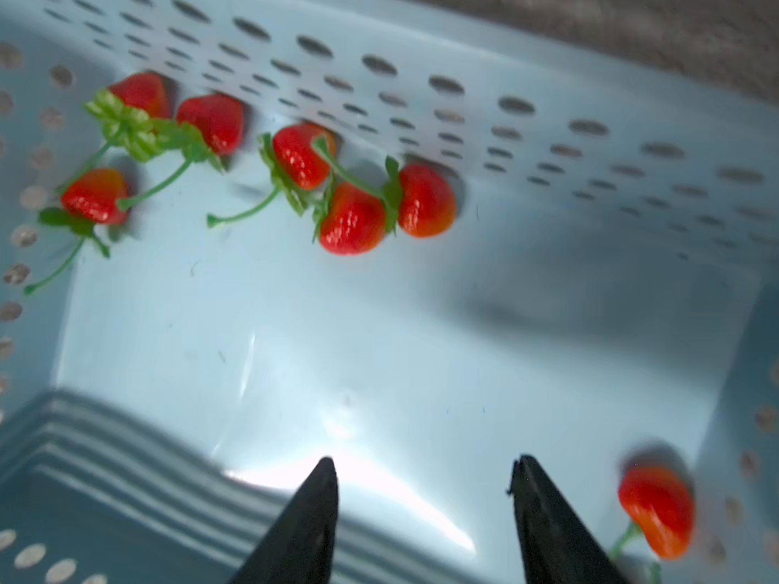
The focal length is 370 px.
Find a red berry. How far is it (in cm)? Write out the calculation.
Location: (354, 220)
Edges: (343, 254), (367, 193)
Apparent size = √((367 - 343)² + (254 - 193)²) = 66 px
True size ≈ 2.3 cm
Depth = focal length · true size / apparent size = 370 · 2.3 / 66 = 12.9 cm
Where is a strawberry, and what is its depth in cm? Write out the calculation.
Location: (428, 202)
Edges: (401, 200), (455, 200)
Apparent size = 455 - 401 = 54 px
True size ≈ 2.1 cm
Depth = focal length · true size / apparent size = 370 · 2.1 / 54 = 14.4 cm
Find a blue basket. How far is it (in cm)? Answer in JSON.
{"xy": [695, 275], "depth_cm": 13.7}
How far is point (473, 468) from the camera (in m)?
0.150
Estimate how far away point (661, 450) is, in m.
0.141
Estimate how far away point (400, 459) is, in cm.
15.3
